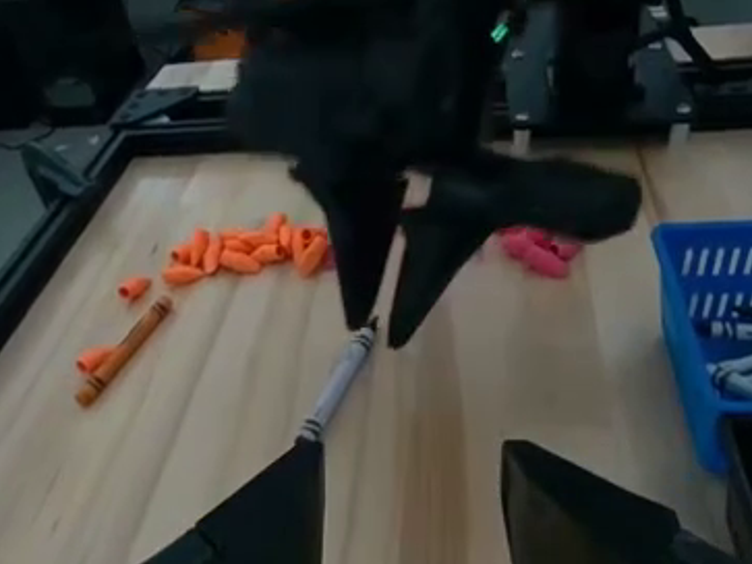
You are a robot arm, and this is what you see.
Is the orange crayon seen at [100, 380] beyond where the jaws end up after a 35 cm advance along their pointing direction? Return a boolean.
false
Is the silvery grey crayon seen at [322, 407] beyond where the jaws end up after a 50 cm advance along their pointing direction? Return a boolean.
false
State the lateral offset of the silvery grey crayon seen at [322, 407] with respect to the gripper tips. Answer in centimetres. Reply in plain English.
Just about 3.2 cm left.
Does the end effector have to travel left to line up with the orange crayon seen at [100, 380]? Return a boolean.
true
